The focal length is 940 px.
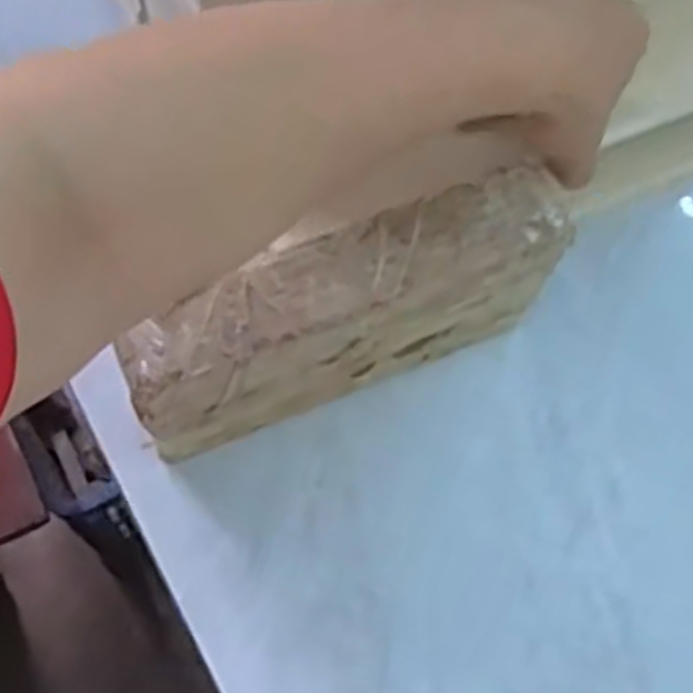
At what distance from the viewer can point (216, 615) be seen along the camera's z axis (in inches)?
17.58

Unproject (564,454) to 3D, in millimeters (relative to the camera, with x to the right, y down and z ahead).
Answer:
(114, 58, 492)

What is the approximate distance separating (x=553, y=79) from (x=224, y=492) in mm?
245

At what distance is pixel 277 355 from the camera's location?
0.41m

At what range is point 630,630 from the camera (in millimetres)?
458

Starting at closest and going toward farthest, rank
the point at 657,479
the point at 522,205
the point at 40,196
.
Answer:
the point at 40,196
the point at 522,205
the point at 657,479

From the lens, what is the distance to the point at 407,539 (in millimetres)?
470

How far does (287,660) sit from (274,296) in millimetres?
177

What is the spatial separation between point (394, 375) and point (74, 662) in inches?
30.04

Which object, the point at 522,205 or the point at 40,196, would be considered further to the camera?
the point at 522,205

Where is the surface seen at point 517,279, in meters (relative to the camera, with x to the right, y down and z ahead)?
(0.080, -0.029, 0.453)

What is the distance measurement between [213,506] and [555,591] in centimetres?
17.9

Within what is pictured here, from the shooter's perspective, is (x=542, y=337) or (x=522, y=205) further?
(x=542, y=337)

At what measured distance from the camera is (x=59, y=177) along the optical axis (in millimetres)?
240

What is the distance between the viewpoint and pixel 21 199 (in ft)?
0.77

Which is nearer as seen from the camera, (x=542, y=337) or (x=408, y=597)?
(x=408, y=597)

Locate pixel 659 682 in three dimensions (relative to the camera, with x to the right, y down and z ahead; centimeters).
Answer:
(15.4, 16.6, 44.7)

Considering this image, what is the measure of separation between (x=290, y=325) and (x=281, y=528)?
0.394 feet

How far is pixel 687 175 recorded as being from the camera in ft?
1.84

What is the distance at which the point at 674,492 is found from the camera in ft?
1.60

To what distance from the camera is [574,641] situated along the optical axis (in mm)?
454

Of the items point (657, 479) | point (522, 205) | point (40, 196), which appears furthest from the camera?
point (657, 479)

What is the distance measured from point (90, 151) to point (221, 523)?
263mm
